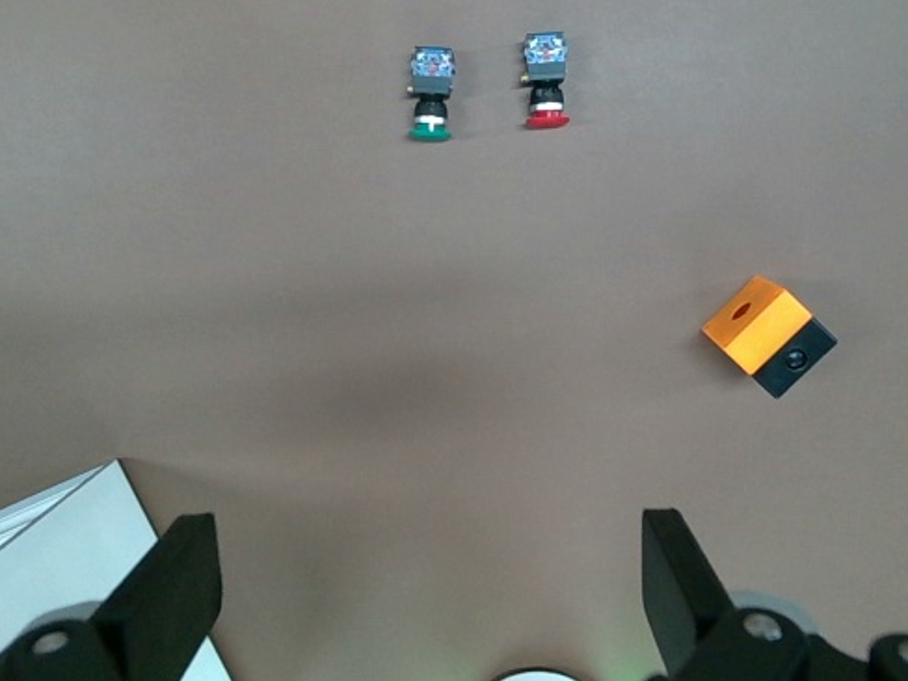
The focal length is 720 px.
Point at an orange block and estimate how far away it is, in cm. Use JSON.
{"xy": [761, 315], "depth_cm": 59.7}
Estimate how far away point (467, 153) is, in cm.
66.3
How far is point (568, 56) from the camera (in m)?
0.646
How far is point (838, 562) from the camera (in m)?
0.706
